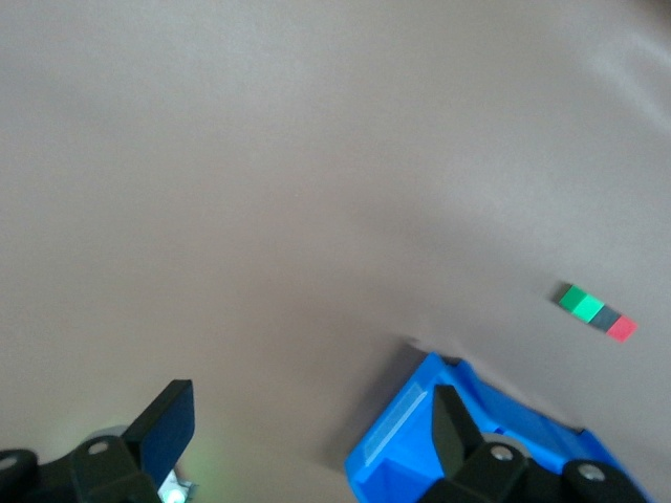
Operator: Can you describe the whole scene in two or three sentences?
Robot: A mostly bare, greyish-beige surface fills the view, with a short row of green, dark grey and pinkish-red blocks on the right. A bright blue container sits at the bottom, partly hidden by one of the gripper's black fingers. The other black finger is at the lower left, near a small glowing light.
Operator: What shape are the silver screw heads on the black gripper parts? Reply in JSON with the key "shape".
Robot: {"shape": "round"}
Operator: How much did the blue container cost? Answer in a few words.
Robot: Can't tell from the photo.
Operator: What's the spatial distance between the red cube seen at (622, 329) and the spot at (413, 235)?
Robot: around 32.9 cm
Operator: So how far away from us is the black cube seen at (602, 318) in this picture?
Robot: around 56.7 cm
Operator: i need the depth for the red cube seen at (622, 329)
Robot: around 57.3 cm
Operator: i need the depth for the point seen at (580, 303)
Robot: around 56.2 cm
